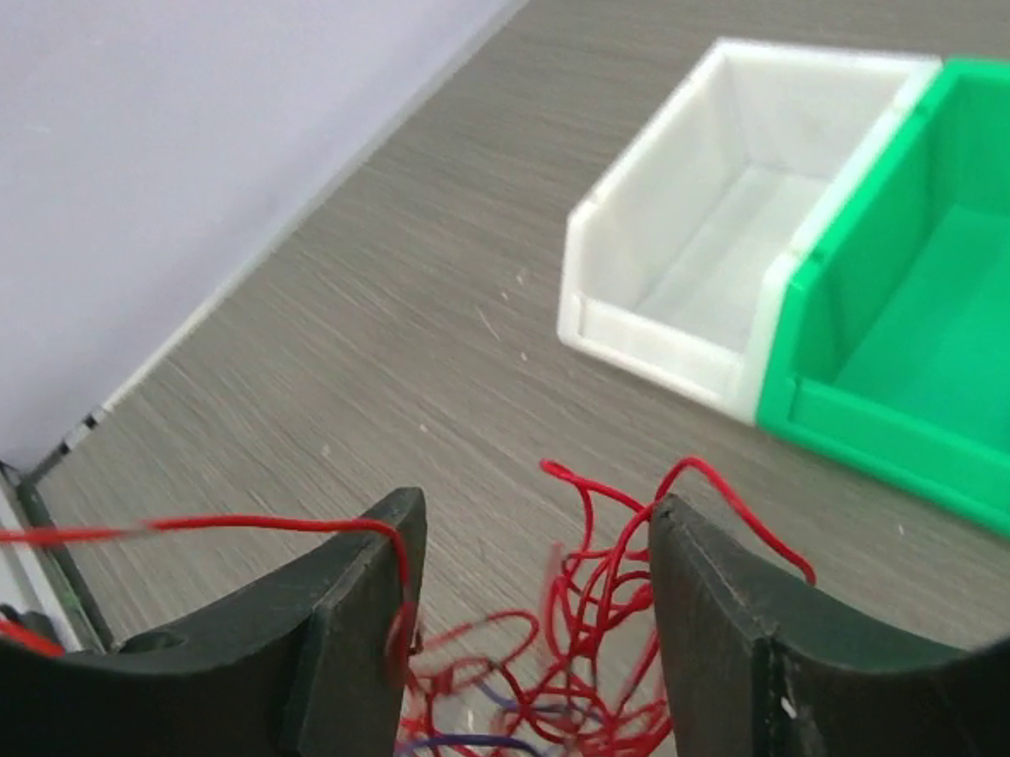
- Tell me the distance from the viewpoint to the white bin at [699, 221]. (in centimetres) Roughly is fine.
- Around 43 cm.
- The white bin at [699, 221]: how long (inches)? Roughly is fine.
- About 7 in.
